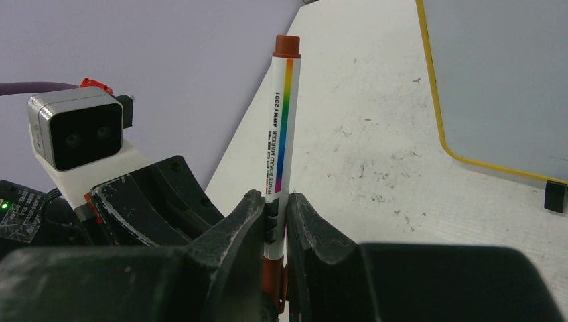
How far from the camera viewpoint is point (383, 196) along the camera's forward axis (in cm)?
39.2

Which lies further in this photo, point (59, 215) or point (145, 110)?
point (145, 110)

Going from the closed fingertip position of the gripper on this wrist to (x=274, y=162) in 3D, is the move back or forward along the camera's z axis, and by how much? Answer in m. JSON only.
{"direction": "back", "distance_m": 0.035}

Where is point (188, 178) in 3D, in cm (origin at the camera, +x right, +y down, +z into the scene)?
(-6.4, 1.2, 20.1)

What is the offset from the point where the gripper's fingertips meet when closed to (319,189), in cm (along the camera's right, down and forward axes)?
(6.5, 2.9, 32.9)

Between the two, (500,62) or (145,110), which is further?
(145,110)

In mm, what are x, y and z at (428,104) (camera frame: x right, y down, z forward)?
(207, -79, 408)

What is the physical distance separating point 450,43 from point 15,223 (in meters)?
0.361

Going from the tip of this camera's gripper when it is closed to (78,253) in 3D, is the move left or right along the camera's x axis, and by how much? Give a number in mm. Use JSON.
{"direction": "left", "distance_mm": 20}

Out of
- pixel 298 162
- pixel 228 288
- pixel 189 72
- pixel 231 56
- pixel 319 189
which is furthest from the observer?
pixel 231 56

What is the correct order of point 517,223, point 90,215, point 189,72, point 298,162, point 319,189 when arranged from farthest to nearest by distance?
point 189,72, point 298,162, point 319,189, point 517,223, point 90,215

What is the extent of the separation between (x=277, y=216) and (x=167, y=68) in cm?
64.6

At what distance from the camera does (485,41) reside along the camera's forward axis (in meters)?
0.230

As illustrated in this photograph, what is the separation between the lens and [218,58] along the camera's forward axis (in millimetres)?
735

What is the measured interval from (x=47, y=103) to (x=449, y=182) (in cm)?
38.0

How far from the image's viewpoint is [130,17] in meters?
0.604

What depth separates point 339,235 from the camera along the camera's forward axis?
86mm

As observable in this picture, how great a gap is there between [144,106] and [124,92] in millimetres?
49

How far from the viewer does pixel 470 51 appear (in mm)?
244

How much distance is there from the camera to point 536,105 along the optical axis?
0.232 m

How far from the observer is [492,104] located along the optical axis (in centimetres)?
25.8

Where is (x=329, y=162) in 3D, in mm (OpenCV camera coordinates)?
(80, 2, 491)

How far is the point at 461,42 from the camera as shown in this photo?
245 mm

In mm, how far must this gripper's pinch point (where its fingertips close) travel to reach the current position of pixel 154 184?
92

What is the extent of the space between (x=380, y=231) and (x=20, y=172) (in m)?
0.645

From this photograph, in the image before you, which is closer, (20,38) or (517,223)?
(517,223)

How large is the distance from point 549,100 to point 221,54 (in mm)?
669
